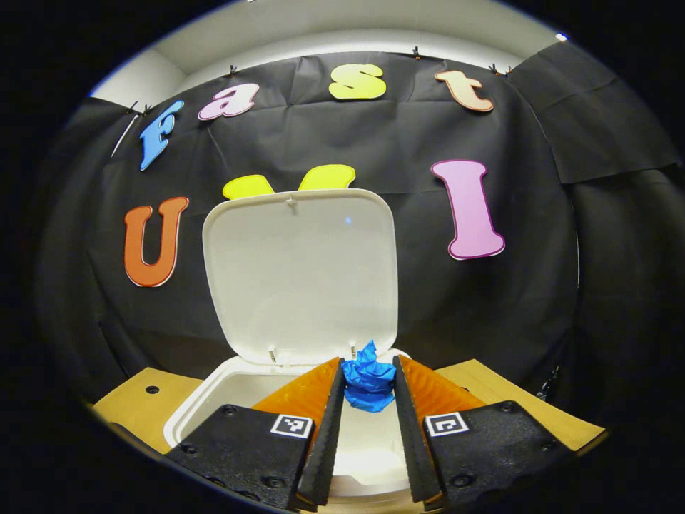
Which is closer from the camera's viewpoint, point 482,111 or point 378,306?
point 378,306

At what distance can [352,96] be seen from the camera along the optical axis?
1.731 feet

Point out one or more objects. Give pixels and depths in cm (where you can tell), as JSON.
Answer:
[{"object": "blue crumpled paper", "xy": [368, 383], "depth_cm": 11.0}, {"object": "wooden desk", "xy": [132, 407]}, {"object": "open white garbage bin", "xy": [217, 396], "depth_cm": 14.8}]

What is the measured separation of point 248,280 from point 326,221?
0.095 meters

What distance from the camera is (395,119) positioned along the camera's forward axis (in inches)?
20.64

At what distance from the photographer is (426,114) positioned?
1.681ft

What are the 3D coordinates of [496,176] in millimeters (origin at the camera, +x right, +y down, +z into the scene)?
(413, -256, 483)

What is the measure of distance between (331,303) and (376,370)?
98 millimetres

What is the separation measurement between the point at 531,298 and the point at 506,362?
0.235 meters

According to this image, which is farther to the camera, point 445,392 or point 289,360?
point 289,360

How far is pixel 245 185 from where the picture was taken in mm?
514

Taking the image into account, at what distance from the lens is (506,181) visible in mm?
482

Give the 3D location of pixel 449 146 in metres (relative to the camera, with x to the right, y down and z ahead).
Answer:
(0.279, -0.345, 0.502)

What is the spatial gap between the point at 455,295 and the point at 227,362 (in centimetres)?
51.2

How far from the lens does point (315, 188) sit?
51.2cm

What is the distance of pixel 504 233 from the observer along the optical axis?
1.588ft

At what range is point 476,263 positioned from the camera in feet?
1.617

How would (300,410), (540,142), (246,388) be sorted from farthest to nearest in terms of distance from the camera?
(540,142)
(246,388)
(300,410)
